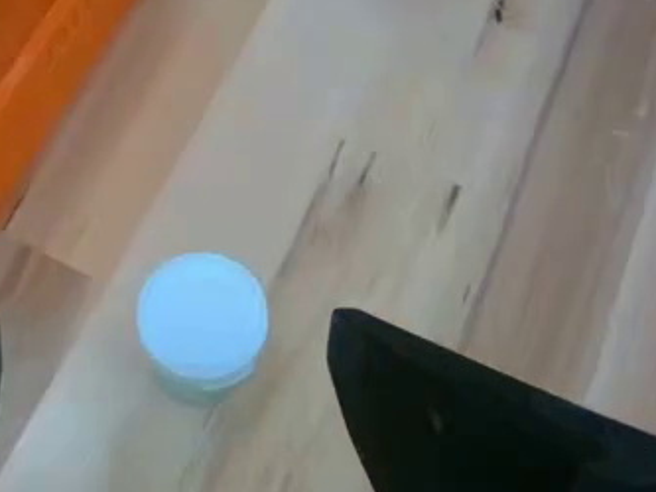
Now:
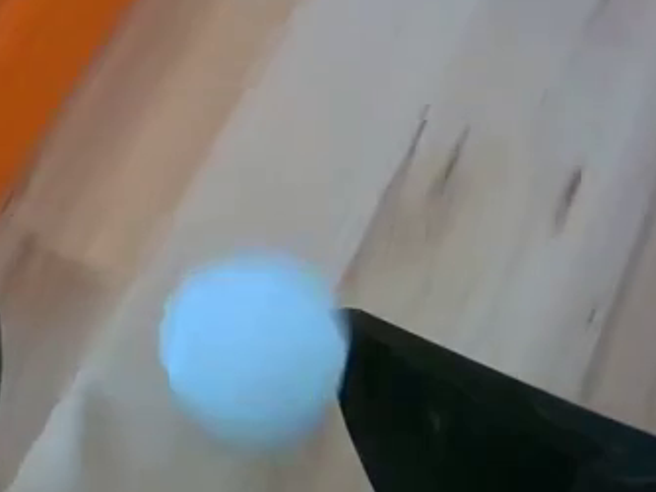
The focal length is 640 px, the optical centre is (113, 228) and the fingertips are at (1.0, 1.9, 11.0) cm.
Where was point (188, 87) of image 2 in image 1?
[152, 121]
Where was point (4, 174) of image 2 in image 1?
[6, 193]
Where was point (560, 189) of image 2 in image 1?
[442, 201]
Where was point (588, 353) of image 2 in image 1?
[462, 322]
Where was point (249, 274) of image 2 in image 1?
[203, 273]
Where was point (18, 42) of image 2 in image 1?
[24, 94]
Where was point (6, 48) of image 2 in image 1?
[16, 99]
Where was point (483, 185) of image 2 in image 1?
[384, 199]
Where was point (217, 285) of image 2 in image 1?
[178, 281]
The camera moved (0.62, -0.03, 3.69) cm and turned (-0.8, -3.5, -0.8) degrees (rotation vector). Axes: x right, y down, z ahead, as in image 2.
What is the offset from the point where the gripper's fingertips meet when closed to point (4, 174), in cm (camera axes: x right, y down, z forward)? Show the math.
In image 1: (6, 193)
Lens distortion: small
With the camera's turn undone = (6, 193) rotated by (0.8, 3.5, 0.8) degrees = (46, 183)
Disparity in x = 46 - 4 = 42 px
Pixels from centre = 46 - 113 = -67 px
Depth = (focal length * move right - pixels from centre * move ahead) / disparity = (640 * 0.62 - (-67) * 3.69) / 42 = (396.8 - (-247.23)) / 42 = 644.03 / 42 = 15.3 cm
Right of the camera = (x - centre x) * depth / focal length = (4 - 113) * 15.3 / 640 = -2.6 cm
Down from the camera = (y - centre y) * depth / focal length = (174 - 228) * 15.3 / 640 = -1.3 cm
Offset = (right, down, depth) - fingertips = (-2.6, -1.3, 15.3) - (1.0, 1.9, 11.0) = (-3.6, -3.2, 4.3) cm
Is that point where the fingertips would close? no
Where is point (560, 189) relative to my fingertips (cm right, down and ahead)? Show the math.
In image 1: (442, 201)
Lens distortion: small
With the camera's turn undone = (442, 201) rotated by (0.8, 3.5, 0.8) degrees = (494, 196)
Disparity in x = 494 - 560 = -66 px
Pixels from centre = 494 - 113 = 381 px
Depth = (focal length * move right - pixels from centre * move ahead) / disparity = (640 * 0.62 - 381 * 3.69) / (-66) = (396.8 - 1405.89) / (-66) = -1009.09 / (-66) = 15.3 cm
Right of the camera = (x - centre x) * depth / focal length = (560 - 113) * 15.3 / 640 = 10.7 cm
Down from the camera = (y - centre y) * depth / focal length = (189 - 228) * 15.3 / 640 = -0.9 cm
Offset = (right, down, depth) - fingertips = (10.7, -0.9, 15.3) - (1.0, 1.9, 11.0) = (9.7, -2.8, 4.3) cm
Is that point where the fingertips would close? no
